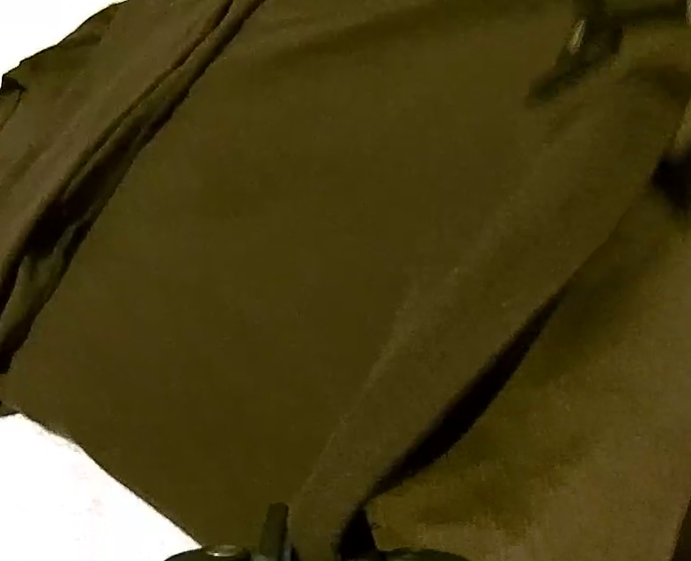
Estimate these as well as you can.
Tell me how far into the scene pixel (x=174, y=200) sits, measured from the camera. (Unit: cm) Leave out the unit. 37.7
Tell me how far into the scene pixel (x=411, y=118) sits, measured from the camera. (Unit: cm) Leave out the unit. 34.6
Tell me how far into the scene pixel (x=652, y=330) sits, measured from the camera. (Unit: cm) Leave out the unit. 24.5
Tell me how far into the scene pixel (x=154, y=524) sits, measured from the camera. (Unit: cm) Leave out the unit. 27.0
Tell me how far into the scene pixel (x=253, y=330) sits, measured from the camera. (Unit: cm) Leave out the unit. 30.5
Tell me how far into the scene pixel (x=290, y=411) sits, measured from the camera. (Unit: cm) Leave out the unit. 27.4
